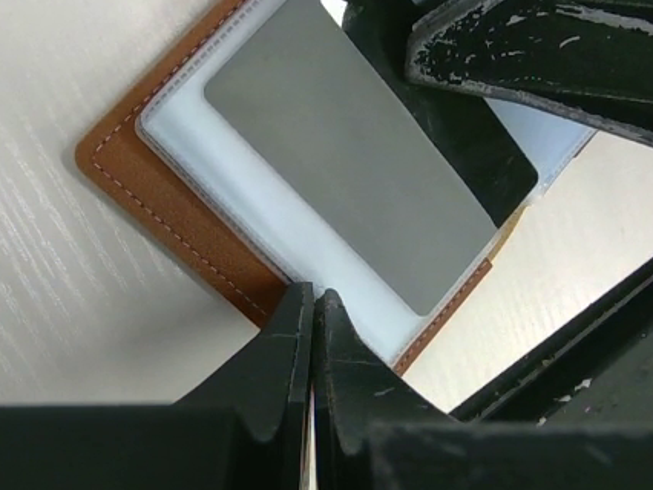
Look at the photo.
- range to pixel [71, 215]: 12.7 centimeters.
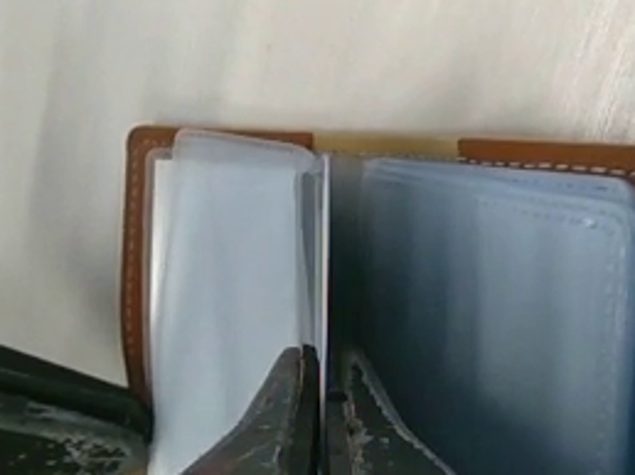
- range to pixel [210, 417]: 19.0 centimeters.
